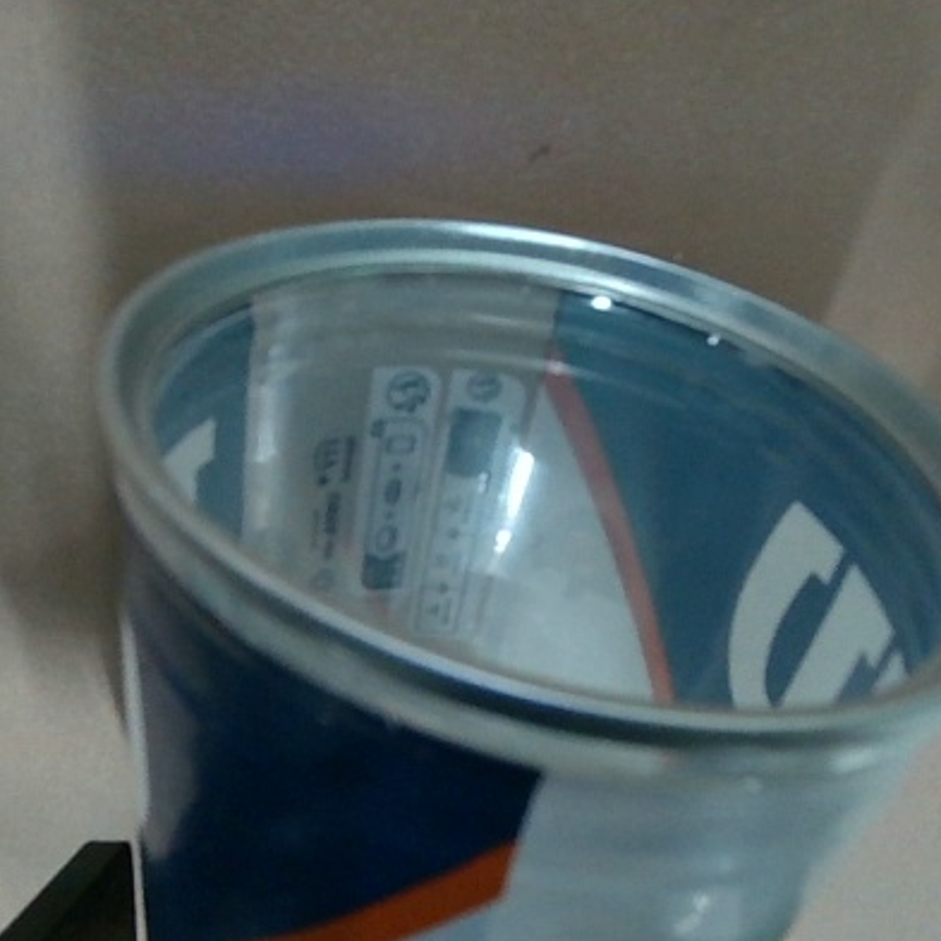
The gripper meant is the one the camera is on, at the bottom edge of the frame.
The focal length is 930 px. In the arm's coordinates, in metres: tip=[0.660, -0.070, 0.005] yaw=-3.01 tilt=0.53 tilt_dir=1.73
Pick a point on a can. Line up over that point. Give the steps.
Can: pixel (563, 583)
Going straight down, the gripper lands at: (410, 835)
Gap right in the picture: about 0.026 m
Gap up in the picture: about 0.064 m
Picture right, in the arm's axes = (cos(yaw), sin(yaw)) = (cos(-3.01), sin(-3.01)) = (-0.991, -0.131)
Picture up, in the arm's axes = (-sin(yaw), cos(yaw)) = (0.131, -0.991)
Move = gap right * picture right + gap up * picture up = 0.026 * (-0.991, -0.131) + 0.064 * (0.131, -0.991) = (-0.017, -0.067) m
Target = tip + move = (0.660, -0.070) + (-0.017, -0.067) = (0.643, -0.137) m
Length of the move = sqrt((-0.017)^2 + (-0.067)^2) = 0.069 m
Lined up to begin with (within 0.02 m)? 0.069 >= 0.02, so no
